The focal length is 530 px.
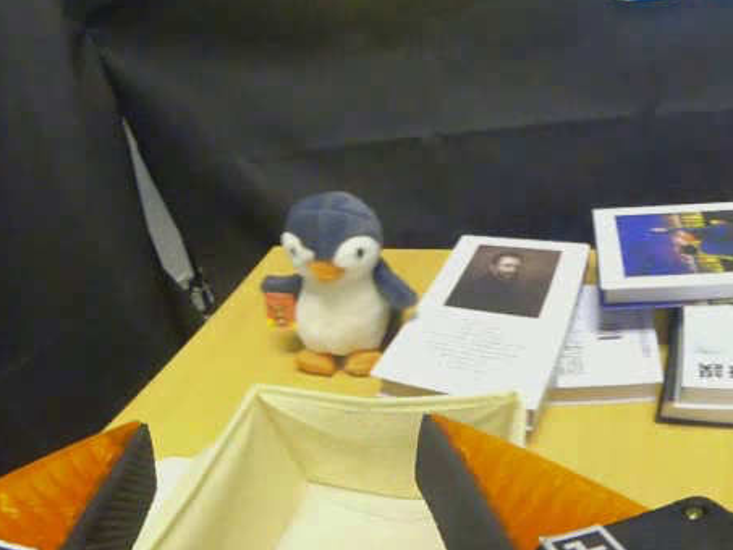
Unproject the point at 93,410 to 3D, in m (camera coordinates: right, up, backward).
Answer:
(-0.528, -0.324, -0.928)

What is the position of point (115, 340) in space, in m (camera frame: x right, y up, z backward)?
(-0.491, -0.160, -0.967)

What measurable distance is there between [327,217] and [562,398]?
0.314 metres

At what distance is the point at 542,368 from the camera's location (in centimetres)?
46.7

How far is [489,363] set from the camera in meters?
0.490

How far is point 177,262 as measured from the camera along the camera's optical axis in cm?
117.4

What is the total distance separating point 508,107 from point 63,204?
0.772 meters

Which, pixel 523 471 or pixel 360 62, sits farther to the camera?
pixel 360 62

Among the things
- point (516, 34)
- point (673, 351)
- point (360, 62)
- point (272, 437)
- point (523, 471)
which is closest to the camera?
point (523, 471)

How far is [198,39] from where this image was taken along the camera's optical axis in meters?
0.802

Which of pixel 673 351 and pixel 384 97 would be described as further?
pixel 384 97

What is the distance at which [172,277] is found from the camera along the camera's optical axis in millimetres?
1121

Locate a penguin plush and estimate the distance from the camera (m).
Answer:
(338, 287), 0.550 m

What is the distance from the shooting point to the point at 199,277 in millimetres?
1224

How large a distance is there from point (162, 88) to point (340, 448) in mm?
825

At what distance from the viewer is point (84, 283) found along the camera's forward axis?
891 mm

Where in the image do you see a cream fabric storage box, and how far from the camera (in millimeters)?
(267, 461), 380 millimeters

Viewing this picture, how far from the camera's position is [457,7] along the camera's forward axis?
2.142 feet

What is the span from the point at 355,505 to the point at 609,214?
1.558 ft
